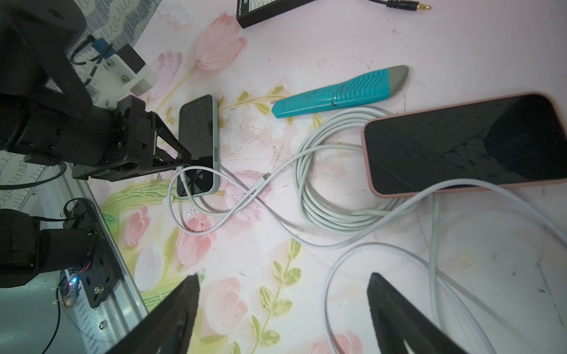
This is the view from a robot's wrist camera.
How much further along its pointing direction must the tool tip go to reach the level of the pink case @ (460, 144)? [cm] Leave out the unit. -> 11.3
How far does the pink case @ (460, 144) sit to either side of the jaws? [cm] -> right 16.3
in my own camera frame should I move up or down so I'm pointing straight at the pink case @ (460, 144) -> up
